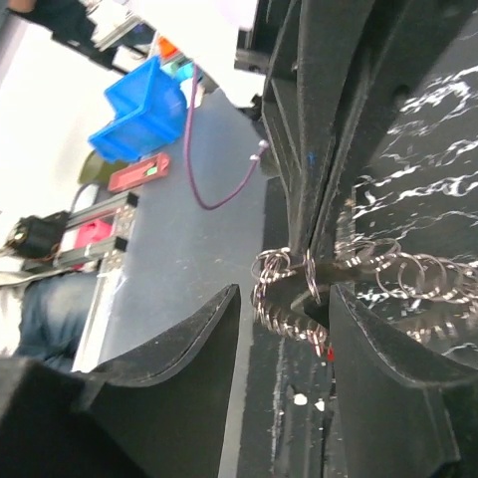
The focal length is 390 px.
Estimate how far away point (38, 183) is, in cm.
214.1
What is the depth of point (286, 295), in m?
0.205
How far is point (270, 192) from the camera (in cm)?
63.6
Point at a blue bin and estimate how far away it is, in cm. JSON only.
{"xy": [146, 100], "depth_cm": 80.1}
